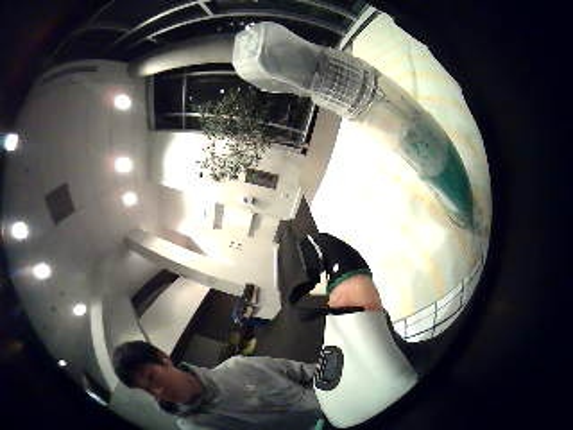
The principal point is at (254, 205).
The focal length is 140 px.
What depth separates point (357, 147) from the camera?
13.77 inches

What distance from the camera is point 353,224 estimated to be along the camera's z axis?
12.57 inches

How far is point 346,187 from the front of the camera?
15.44 inches

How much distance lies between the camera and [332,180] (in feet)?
1.648

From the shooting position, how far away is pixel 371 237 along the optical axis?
0.794 feet

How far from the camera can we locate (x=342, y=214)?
1.265 ft

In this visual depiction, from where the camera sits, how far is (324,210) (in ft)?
1.686

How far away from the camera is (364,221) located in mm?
279

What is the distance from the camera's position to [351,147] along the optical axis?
38.1 centimetres
